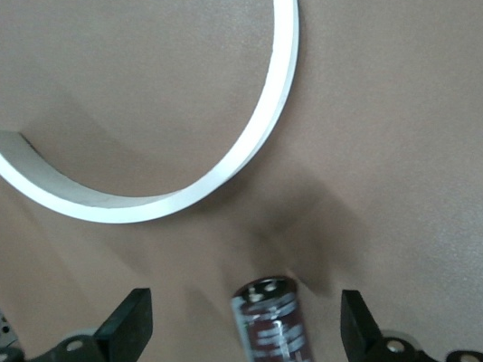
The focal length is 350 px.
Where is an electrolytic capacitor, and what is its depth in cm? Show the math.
Pixel: (277, 337)
Edges: (243, 345), (305, 330)
Size in the image = √((305 − 243)² + (345 − 330)²) = 64 px
True size ≈ 2.7 cm
Depth = focal length × true size / size in the image = 350 × 2.7 / 64 = 14.8 cm
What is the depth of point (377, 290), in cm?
16.2
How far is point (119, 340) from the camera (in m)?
0.121
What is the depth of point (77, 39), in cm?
16.6
